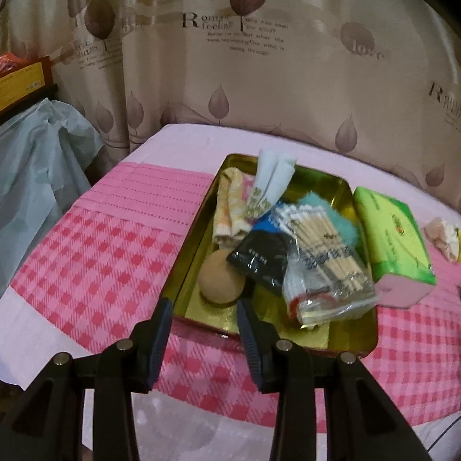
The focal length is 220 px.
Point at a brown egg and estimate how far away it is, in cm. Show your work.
Position in the image: (220, 284)
Edges: (207, 257), (232, 301)
Size in the image = sqrt((232 - 207)**2 + (301 - 257)**2) = 51 px
Real size ~ 4.3 cm
Distance = focal length * real size / size in the image = 220 * 4.3 / 51 = 18.5 cm
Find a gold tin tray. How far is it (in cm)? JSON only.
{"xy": [356, 337], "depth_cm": 14.2}
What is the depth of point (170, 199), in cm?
29.6
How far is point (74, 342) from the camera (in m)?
0.17
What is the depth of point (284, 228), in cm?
19.0
